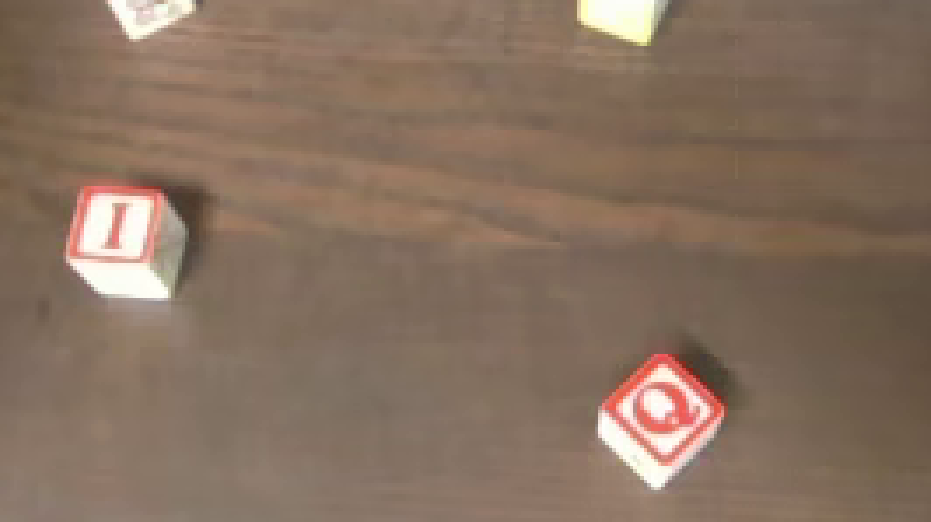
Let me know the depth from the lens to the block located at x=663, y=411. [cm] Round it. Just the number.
37
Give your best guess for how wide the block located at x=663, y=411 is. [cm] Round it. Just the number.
4
